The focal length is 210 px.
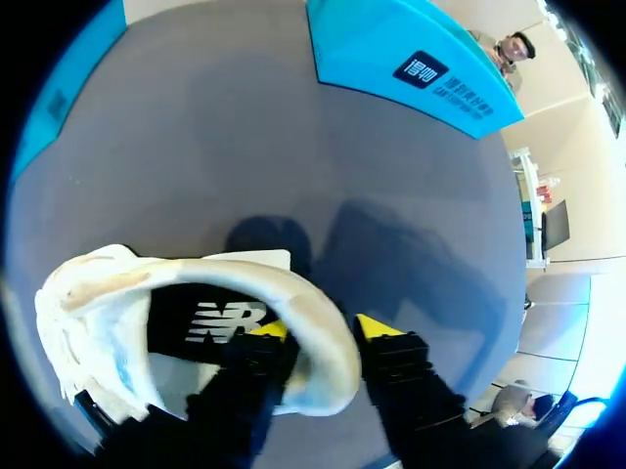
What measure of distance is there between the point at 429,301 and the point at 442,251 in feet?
0.220

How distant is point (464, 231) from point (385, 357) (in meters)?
0.270

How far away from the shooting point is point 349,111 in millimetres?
203

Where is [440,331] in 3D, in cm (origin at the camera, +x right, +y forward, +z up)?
(15.8, 23.5, -12.7)

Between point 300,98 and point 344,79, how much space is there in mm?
62

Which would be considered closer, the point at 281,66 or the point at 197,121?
the point at 197,121

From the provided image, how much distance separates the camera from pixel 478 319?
27.8cm

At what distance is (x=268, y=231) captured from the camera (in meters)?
0.165

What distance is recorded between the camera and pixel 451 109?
0.234 metres

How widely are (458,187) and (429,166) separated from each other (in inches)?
2.81

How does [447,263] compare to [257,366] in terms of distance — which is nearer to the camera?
[257,366]

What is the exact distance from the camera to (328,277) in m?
0.181

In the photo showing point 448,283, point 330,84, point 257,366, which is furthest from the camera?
point 448,283

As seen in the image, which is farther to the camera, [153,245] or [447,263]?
[447,263]

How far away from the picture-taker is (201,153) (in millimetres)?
146

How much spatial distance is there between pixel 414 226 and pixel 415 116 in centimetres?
17.2

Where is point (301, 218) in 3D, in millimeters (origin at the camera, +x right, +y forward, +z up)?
(-22, 176, 19)

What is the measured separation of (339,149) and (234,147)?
4.05 inches

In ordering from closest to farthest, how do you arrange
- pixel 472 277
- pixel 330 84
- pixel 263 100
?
pixel 263 100 → pixel 330 84 → pixel 472 277

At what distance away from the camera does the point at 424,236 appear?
0.229 metres

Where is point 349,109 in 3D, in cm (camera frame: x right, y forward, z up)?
(2.6, 20.3, 15.1)

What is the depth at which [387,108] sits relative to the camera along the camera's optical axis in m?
0.226

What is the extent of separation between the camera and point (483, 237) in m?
0.291
